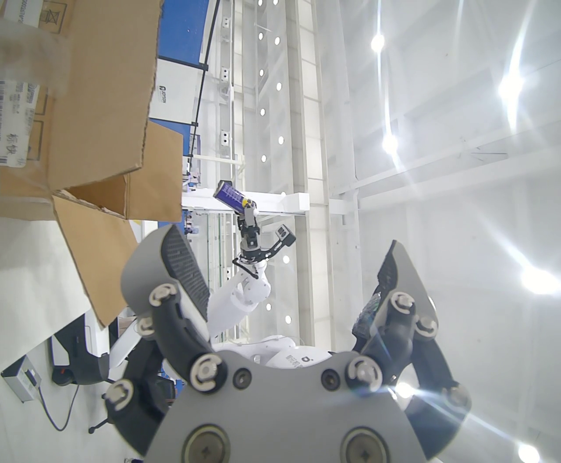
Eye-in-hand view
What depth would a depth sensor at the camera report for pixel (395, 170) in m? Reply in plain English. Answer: Its depth is about 3.51 m.
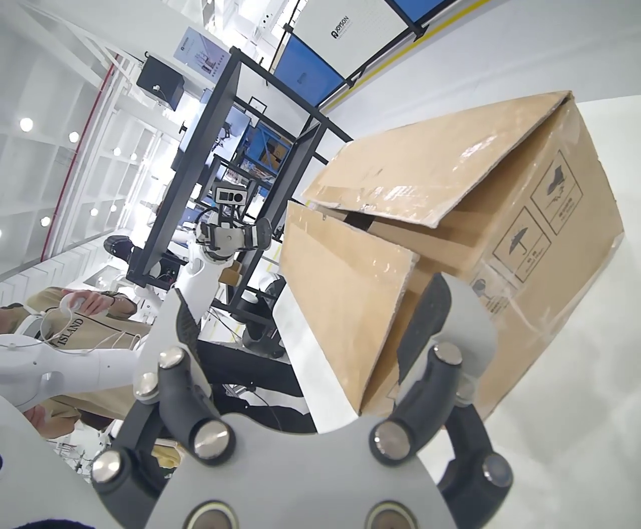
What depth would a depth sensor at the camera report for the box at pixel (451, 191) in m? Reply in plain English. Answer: Its depth is about 0.14 m.
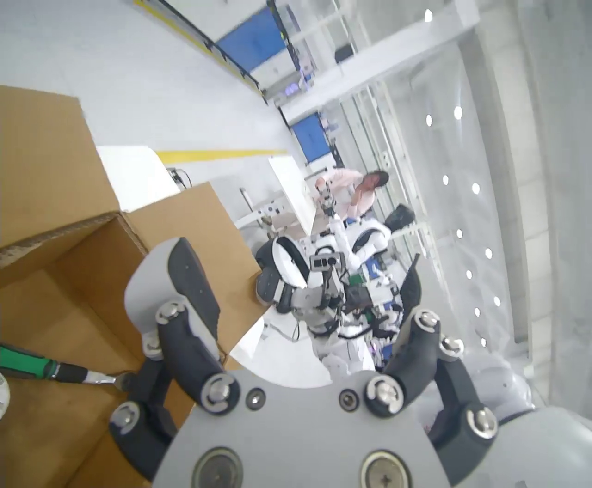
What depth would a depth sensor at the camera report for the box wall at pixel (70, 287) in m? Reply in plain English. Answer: Its depth is about 0.28 m.
